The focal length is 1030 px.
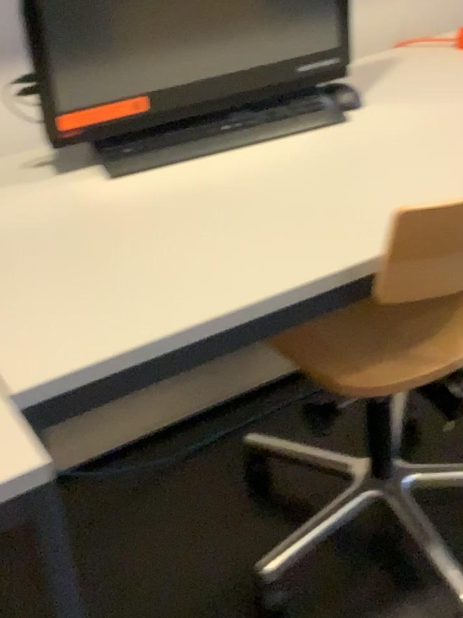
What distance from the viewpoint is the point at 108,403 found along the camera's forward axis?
229cm

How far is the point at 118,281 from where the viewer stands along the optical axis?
140 centimetres

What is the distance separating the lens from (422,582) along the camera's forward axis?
188cm

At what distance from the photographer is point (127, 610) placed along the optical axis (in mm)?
1885

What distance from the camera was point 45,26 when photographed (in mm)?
1636

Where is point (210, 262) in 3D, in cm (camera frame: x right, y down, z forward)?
(-3, -6, 143)

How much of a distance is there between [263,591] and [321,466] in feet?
1.00

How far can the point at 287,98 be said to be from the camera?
1866 millimetres

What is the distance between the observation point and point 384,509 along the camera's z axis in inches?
79.0

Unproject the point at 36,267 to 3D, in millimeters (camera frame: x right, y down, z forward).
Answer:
(-274, -58, 1457)

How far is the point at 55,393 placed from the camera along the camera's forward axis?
4.10 ft

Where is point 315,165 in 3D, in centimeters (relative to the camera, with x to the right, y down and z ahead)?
(14, -23, 168)

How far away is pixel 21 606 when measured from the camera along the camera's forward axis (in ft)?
6.31
